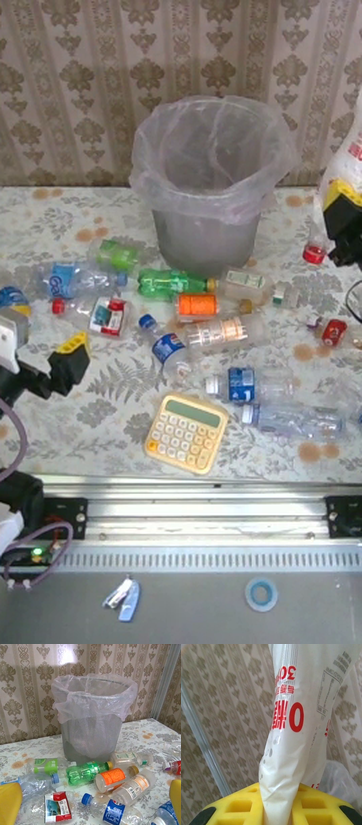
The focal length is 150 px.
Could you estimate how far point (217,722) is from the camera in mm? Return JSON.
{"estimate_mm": 806}
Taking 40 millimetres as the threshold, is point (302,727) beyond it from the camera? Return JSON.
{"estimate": true}
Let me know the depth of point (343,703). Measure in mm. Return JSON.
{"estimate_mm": 492}
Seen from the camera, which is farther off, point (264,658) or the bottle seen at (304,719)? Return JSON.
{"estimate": "point (264,658)"}
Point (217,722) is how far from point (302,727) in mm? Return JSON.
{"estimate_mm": 800}
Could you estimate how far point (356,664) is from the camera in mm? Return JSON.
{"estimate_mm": 438}
